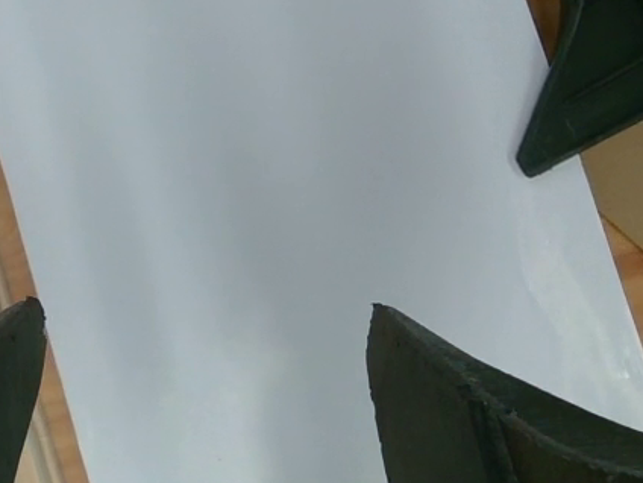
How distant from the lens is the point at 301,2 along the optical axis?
0.390 metres

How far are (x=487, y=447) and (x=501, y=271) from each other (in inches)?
11.76

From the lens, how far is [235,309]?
37.6 cm

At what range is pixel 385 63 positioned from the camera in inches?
15.24

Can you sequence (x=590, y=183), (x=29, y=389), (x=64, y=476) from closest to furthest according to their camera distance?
(x=29, y=389)
(x=64, y=476)
(x=590, y=183)

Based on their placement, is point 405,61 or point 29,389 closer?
point 29,389

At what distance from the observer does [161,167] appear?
1.243 ft

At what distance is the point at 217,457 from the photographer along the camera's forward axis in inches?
14.52

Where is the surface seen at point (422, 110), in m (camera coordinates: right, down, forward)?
(0.055, -0.074, 0.386)

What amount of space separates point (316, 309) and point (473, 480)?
0.934 feet

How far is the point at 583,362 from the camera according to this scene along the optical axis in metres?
0.374

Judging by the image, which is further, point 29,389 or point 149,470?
point 149,470

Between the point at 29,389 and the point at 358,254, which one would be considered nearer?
the point at 29,389

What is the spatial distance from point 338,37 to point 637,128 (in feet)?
0.566

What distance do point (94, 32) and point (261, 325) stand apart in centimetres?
20.2

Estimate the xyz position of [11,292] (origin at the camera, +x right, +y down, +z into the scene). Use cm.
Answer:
(-18.6, 3.1, 36.8)

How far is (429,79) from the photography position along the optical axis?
0.386m

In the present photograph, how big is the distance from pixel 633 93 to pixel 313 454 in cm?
24.2

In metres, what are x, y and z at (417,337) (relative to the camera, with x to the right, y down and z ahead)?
(0.017, 0.017, 0.123)

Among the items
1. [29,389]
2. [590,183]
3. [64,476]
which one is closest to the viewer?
[29,389]

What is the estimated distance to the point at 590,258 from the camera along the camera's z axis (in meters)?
0.375

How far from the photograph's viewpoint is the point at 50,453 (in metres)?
0.363

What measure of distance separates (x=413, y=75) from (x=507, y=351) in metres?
0.162
